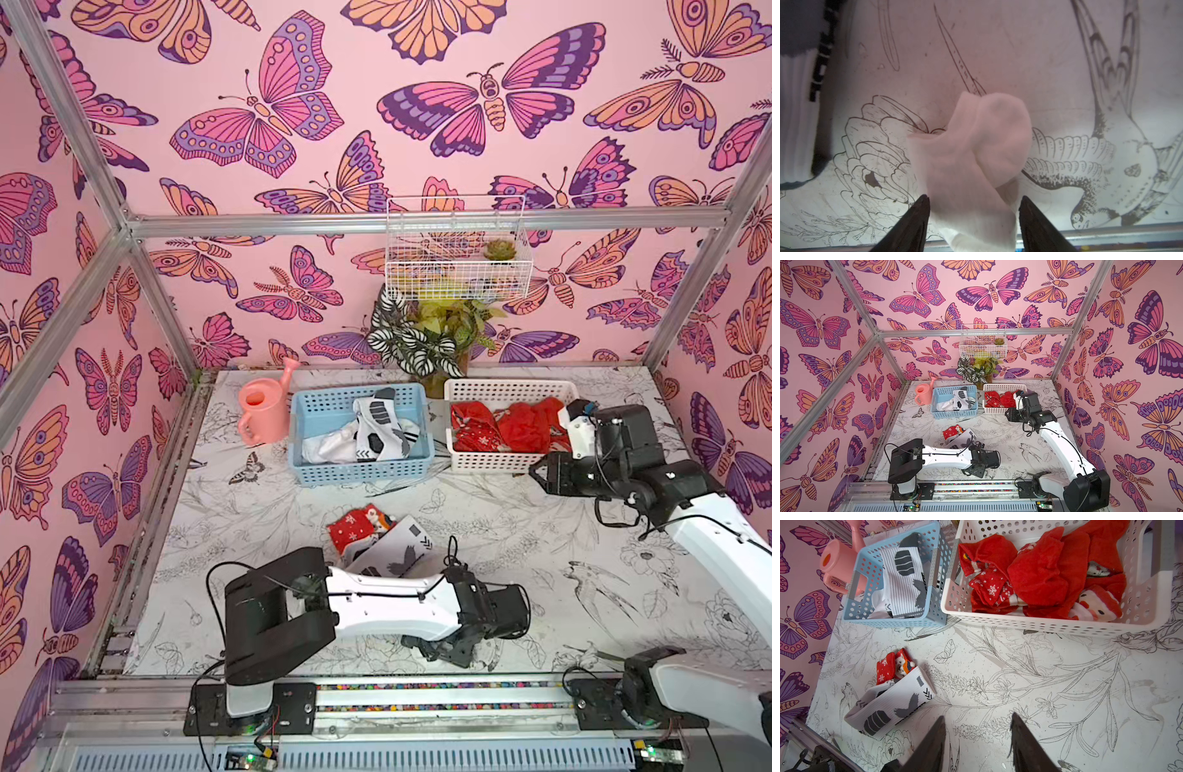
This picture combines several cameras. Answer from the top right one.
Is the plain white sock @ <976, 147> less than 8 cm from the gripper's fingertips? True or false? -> True
